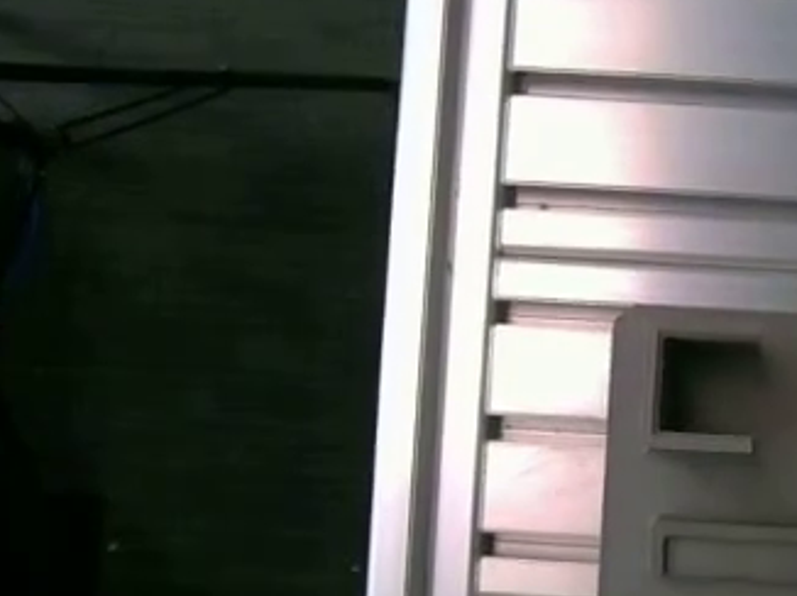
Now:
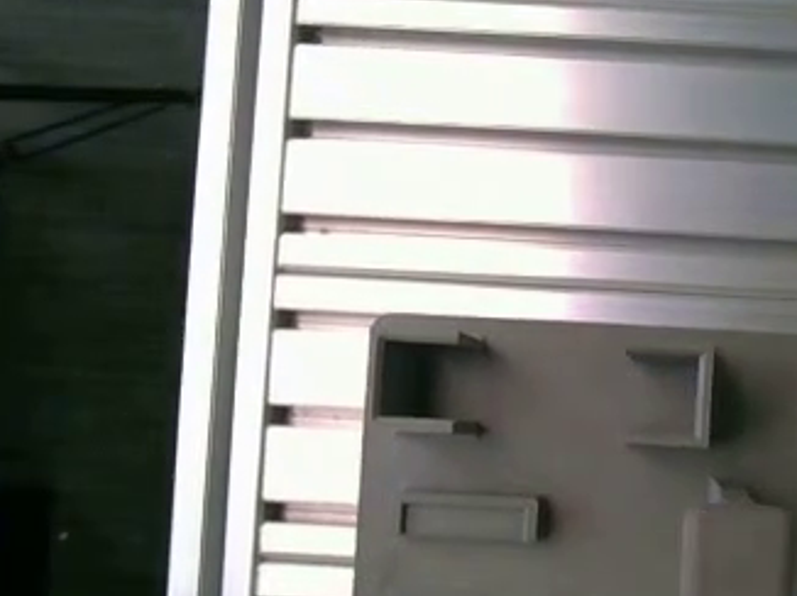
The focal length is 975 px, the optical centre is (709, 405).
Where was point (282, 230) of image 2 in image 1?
[501, 205]
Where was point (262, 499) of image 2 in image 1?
[478, 529]
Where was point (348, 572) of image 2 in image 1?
out of view
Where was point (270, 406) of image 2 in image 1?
[487, 416]
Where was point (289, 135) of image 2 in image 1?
[509, 90]
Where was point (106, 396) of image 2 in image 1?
[157, 399]
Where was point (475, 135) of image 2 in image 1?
[736, 92]
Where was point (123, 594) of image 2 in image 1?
out of view
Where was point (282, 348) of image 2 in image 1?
[502, 347]
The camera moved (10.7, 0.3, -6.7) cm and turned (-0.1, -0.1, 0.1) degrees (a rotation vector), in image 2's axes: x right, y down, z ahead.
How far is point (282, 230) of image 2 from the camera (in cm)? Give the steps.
Match in image 1: (501, 205)
Lens distortion: small
Corrected for the turn = (501, 205) rotated by (0.1, 0.1, -0.1) degrees = (502, 204)
Shift in x = 502 - 282 = 220 px
Pixels from centre = 502 - 709 = -207 px
Depth = (focal length * move right - pixels from centre * move ahead) / shift = (975 * 10.7 - (-207) * (-6.7)) / 220 = (10432.5 - 1386.9) / 220 = 9045.6 / 220 = 41.1 cm
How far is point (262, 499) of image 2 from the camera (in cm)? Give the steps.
Match in image 1: (478, 529)
Lens distortion: small
Corrected for the turn = (478, 529) rotated by (0.1, 0.1, -0.1) degrees = (480, 528)
Shift in x = 480 - 262 = 218 px
Pixels from centre = 480 - 709 = -229 px
Depth = (focal length * move right - pixels from centre * move ahead) / shift = (975 * 10.7 - (-229) * (-6.7)) / 218 = (10432.5 - 1534.3) / 218 = 8898.2 / 218 = 40.8 cm
